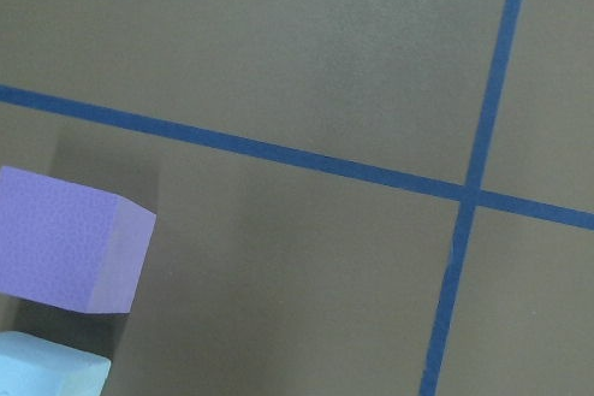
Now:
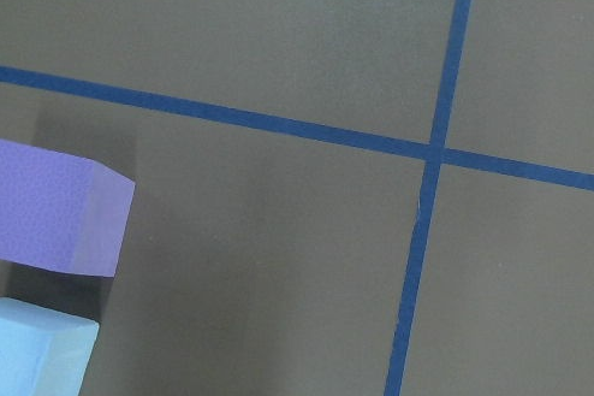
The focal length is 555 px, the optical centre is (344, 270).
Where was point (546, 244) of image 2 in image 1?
[582, 294]
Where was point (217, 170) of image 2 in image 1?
[242, 204]
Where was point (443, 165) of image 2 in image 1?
[478, 207]
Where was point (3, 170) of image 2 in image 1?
[21, 201]
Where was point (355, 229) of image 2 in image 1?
[383, 271]
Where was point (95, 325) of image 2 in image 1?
[107, 363]
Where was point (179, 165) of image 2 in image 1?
[203, 198]
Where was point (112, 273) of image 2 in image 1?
[127, 309]
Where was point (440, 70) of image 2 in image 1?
[477, 109]
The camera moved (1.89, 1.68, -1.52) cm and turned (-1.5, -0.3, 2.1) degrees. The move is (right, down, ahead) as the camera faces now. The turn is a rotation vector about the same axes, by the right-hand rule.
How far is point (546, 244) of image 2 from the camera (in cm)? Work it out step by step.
Same point in image 1: (582, 294)
Lens distortion: small
With the camera's turn undone = (582, 294) rotated by (1.5, 0.3, -2.1) degrees = (586, 271)
Shift in x = 586 − 546 = 40 px
Pixels from centre = 586 − 344 = 242 px
Depth = (focal length × move right − pixels from centre × move ahead) / shift = (555 × 1.89 − 242 × (-1.52)) / 40 = (1048.95 − (-367.84)) / 40 = 1416.79 / 40 = 35.4 cm
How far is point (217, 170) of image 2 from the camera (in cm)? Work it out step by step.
Same point in image 1: (242, 204)
Lens distortion: small
With the camera's turn undone = (242, 204) rotated by (1.5, 0.3, -2.1) degrees = (242, 193)
Shift in x = 242 − 217 = 25 px
Pixels from centre = 242 − 344 = -102 px
Depth = (focal length × move right − pixels from centre × move ahead) / shift = (555 × 1.89 − (-102) × (-1.52)) / 25 = (1048.95 − 155.04) / 25 = 893.91 / 25 = 35.8 cm
